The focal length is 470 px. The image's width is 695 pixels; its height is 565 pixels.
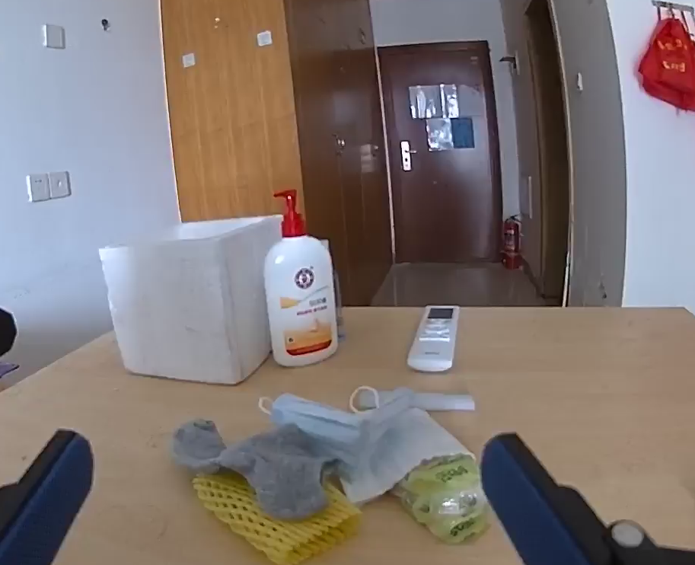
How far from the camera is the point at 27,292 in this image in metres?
1.16

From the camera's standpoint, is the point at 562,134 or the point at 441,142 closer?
the point at 562,134

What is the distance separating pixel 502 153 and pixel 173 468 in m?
4.15

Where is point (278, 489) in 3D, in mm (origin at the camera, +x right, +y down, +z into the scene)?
(-40, 127, 264)

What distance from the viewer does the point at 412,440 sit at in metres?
0.34

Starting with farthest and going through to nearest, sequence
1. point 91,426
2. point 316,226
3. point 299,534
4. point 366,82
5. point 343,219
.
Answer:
point 366,82 > point 343,219 > point 316,226 > point 91,426 > point 299,534

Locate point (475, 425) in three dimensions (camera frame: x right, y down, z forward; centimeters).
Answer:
(11.5, 12.3, 38.6)

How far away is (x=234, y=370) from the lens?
0.48 m

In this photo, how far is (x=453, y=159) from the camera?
4064mm

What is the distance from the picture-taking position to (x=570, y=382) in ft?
1.45

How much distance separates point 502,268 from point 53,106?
11.857 feet

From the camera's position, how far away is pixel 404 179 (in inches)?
165.42

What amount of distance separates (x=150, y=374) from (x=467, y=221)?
396.8 cm

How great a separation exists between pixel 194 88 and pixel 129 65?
0.32m

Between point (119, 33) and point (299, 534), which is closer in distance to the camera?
point (299, 534)

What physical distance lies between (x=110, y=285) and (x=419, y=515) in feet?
1.38

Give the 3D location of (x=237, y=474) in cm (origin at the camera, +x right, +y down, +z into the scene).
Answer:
(-7.2, 13.1, 29.3)

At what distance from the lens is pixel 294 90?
69.98 inches

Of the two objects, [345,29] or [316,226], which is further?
[345,29]

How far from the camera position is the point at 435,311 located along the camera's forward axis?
0.63 meters

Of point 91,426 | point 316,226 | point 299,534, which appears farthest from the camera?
point 316,226

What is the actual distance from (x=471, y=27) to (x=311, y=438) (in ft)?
14.23

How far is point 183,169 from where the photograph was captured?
1.94m
